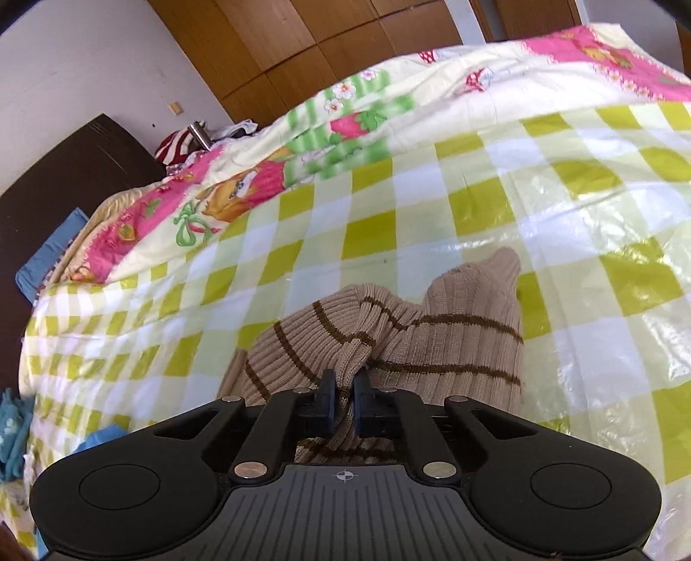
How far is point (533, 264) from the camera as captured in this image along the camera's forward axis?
0.212 meters

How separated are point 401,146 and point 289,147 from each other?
0.331 metres

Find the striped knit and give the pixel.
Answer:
(423, 341)

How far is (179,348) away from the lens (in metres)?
0.352

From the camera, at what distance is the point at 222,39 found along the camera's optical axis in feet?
4.923

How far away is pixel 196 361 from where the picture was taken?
0.318 meters

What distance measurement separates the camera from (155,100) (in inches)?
54.81

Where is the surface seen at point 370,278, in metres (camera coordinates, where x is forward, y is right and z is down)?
(0.281, 0.021, -0.017)

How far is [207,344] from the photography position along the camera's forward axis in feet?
1.082

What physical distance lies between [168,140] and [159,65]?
0.727m

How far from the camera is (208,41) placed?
150.9 centimetres

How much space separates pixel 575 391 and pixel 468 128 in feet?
1.048

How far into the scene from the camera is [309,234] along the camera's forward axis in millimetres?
367

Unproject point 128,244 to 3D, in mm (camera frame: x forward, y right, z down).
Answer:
(778, -638, -155)

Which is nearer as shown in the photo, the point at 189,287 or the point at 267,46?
the point at 189,287

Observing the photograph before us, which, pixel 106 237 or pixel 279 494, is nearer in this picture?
pixel 279 494

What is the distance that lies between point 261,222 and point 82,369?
1.619 feet

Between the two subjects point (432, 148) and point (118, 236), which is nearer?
point (432, 148)
